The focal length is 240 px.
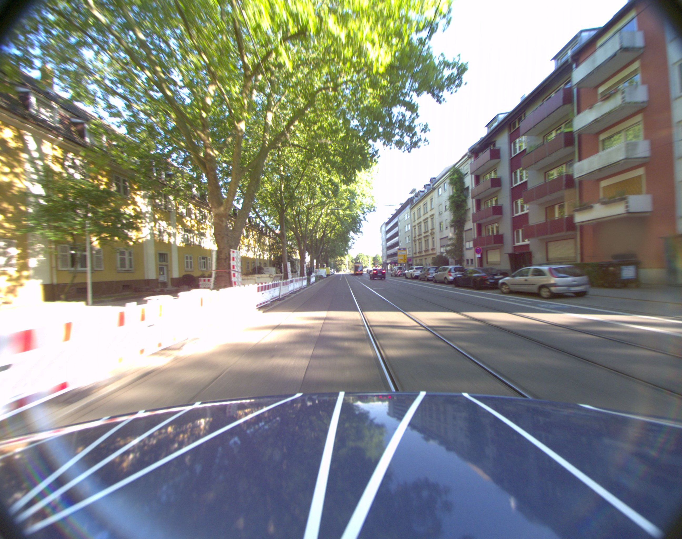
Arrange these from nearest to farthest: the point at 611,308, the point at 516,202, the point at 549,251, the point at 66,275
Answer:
1. the point at 611,308
2. the point at 66,275
3. the point at 549,251
4. the point at 516,202

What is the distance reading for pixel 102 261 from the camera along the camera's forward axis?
16952mm

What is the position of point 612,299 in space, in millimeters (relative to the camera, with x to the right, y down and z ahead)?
(11198, 1120, 9934)

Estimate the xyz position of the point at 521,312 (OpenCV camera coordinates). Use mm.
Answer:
(6170, 1393, 8246)

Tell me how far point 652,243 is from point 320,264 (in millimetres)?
58573

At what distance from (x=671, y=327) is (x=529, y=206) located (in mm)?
16298

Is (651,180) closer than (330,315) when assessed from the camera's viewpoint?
No

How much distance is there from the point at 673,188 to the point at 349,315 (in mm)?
16257

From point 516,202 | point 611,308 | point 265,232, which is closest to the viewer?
point 611,308

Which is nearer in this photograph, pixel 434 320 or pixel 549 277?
pixel 434 320

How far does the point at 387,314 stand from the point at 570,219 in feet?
57.8

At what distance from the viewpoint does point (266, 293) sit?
11125mm

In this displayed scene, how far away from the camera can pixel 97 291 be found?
16.5 m

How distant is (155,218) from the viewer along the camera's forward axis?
71.9ft

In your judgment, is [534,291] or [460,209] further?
[460,209]

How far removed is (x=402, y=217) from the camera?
200ft

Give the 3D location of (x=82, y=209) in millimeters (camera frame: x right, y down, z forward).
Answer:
(-13685, -3289, 12631)

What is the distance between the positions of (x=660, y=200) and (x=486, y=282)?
8.34 meters

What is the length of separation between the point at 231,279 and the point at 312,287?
1354 centimetres

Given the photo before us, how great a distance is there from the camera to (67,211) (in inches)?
588

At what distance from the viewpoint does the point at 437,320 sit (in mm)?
7821

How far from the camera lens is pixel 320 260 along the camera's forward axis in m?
66.5

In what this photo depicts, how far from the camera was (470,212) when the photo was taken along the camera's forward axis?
95.0ft
